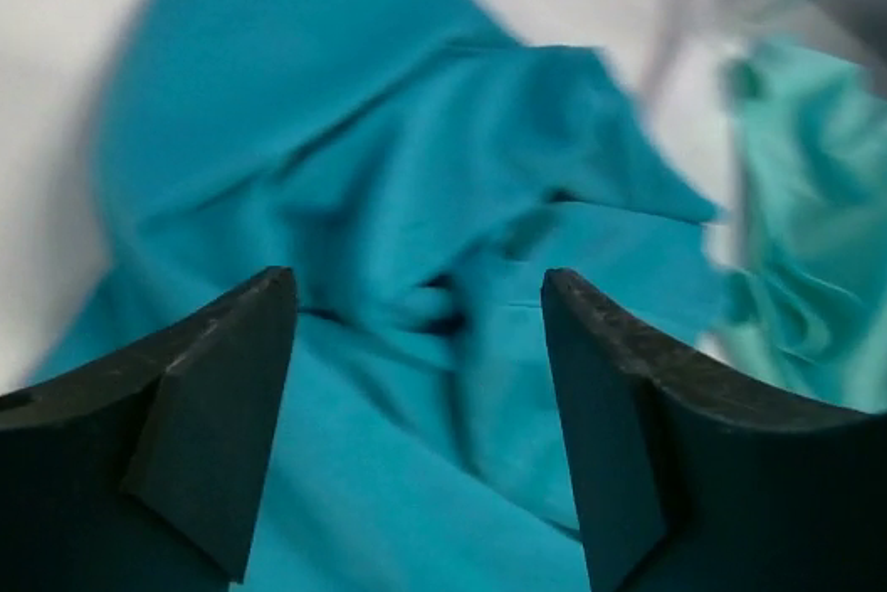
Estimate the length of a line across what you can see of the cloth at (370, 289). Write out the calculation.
Actual span: about 24.8 cm
Opposite edges: (255, 543), (493, 22)
Apparent span = sqrt((493 - 255)^2 + (543 - 22)^2) = 573 px
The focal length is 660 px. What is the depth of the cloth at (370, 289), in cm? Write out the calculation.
Distance = focal length * actual span / apparent span = 660 * 24.8 / 573 = 28.6 cm
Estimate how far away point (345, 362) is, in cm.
25.2
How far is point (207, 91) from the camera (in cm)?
24.9
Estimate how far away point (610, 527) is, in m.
0.10
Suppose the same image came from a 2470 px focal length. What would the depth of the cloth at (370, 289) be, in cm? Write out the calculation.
Distance = focal length * actual span / apparent span = 2470 * 24.8 / 573 = 106.9 cm
